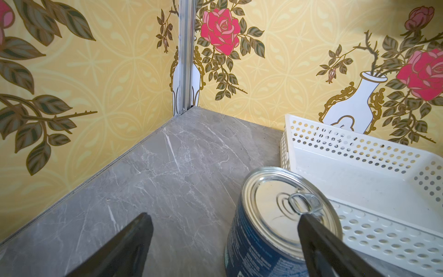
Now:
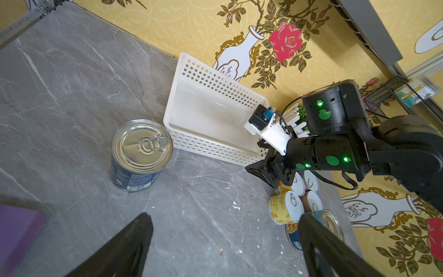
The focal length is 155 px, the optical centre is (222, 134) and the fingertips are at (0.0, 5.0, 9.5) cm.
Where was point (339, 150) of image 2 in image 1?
out of view
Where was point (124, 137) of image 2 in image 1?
[255, 190]
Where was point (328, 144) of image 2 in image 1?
out of view
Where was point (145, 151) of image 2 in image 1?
[289, 215]
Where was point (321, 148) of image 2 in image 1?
out of view
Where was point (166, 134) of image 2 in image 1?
[313, 190]
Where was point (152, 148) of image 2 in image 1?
[299, 211]
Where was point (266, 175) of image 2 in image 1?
out of view
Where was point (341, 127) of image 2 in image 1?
out of view
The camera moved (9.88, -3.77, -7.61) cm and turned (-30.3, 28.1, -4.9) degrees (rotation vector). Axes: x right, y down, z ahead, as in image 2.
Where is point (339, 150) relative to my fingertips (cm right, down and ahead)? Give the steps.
Same point in image 1: out of view, so can't triangulate
Depth by eye ≈ 22.7 cm
Right of the camera = (x − centre x) × depth / focal length = (339 − 222) × 22.7 / 155 = 17.1 cm
Down from the camera = (y − centre y) × depth / focal length = (150 − 134) × 22.7 / 155 = 2.3 cm
From the fingertips = (right, down, depth) − fingertips = (17.1, 2.3, 22.7) − (0.0, 5.0, 9.5) = (17.1, -2.7, 13.2) cm
Between the fingers? no
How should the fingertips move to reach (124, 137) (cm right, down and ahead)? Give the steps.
Same point in image 1: (255, 190)
Lens distortion: small
With the camera's turn undone = (255, 190) rotated by (30.3, -28.1, 4.9) degrees = (174, 103)
Shift in x = 174 − 124 = 50 px
Pixels from centre = 174 − 222 = -48 px
Depth = (focal length × move right − pixels from centre × move ahead) / shift = (155 × 9.88 − (-48) × (-7.61)) / 50 = (1531.4 − 365.28) / 50 = 1166.12 / 50 = 23.3 cm
Right of the camera = (x − centre x) × depth / focal length = (124 − 222) × 23.3 / 155 = -14.7 cm
Down from the camera = (y − centre y) × depth / focal length = (137 − 134) × 23.3 / 155 = 0.5 cm
From the fingertips = (right, down, depth) − fingertips = (-14.7, 0.5, 23.3) − (0.0, 5.0, 9.5) = (-14.7, -4.5, 13.8) cm
Between the fingers? no
